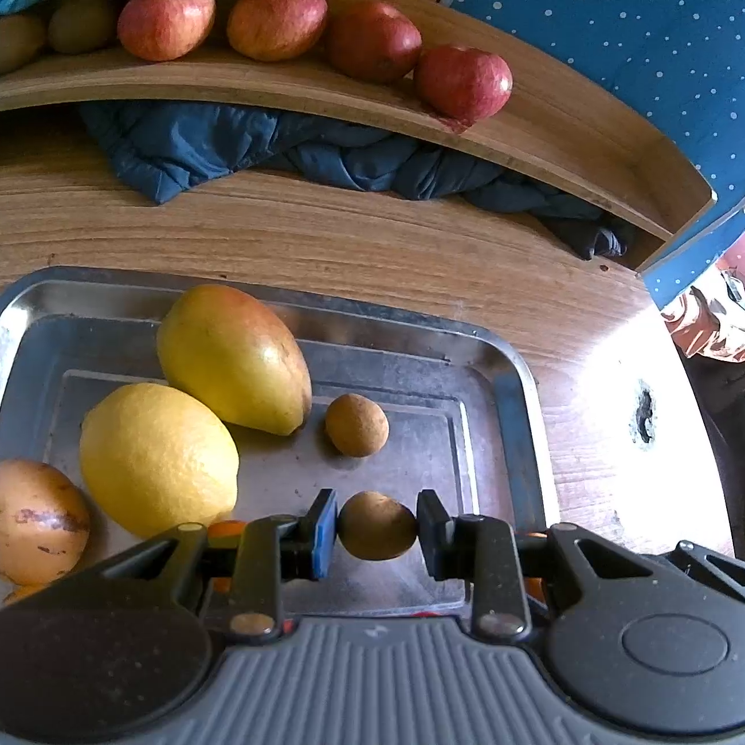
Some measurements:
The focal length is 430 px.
Between the small brown fruit @ x=355, y=423 and the steel tray @ x=65, y=334, the distance is 153 mm.
The breadth of the small brown fruit @ x=355, y=423 is about 26 mm.
In this photo, of the small brown fruit @ x=355, y=423 and the lemon @ x=158, y=459, the one closer to the camera is the lemon.
The camera is separated from the steel tray by 169 mm.
